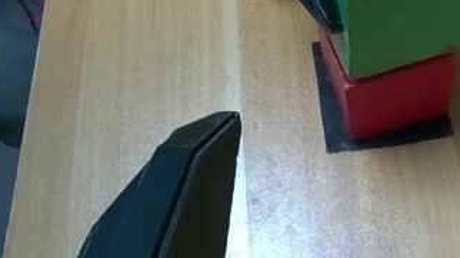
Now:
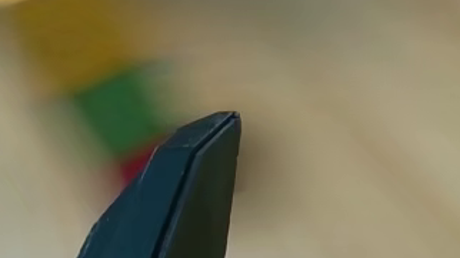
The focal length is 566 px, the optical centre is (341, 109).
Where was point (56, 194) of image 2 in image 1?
[269, 81]
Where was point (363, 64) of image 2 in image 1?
out of view
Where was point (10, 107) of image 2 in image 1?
out of view
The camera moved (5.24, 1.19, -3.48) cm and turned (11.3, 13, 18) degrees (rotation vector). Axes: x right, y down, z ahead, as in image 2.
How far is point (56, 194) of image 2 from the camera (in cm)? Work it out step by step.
Match in image 1: (269, 81)
Lens distortion: small
Corrected for the turn = (269, 81) rotated by (-11.3, -13, -18) degrees = (145, 240)
Parallax in x = 145 - 56 = 89 px
Pixels from centre = 145 - 341 = -196 px
Depth = (focal length · move right - pixels from centre · move ahead) / parallax = (566 · 5.24 - (-196) · (-3.48)) / 89 = (2965.84 - 682.08) / 89 = 2283.76 / 89 = 25.7 cm
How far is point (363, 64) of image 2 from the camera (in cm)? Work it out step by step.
Match in image 1: out of view, so can't triangulate
Depth by eye ≈ 29.1 cm
